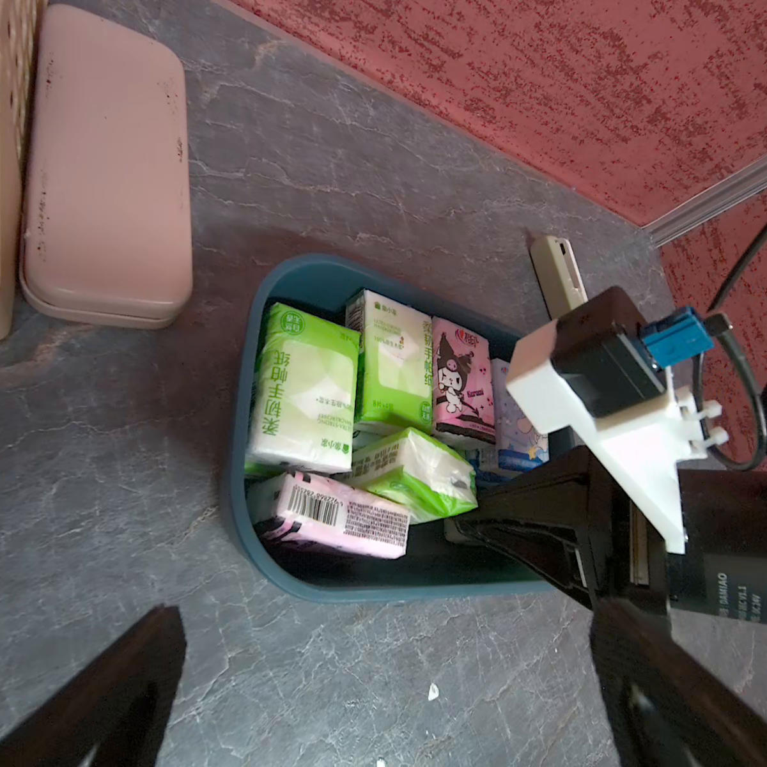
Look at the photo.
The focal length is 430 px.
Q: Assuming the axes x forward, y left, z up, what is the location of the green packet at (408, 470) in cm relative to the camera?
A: (21.2, -1.0, -4.1)
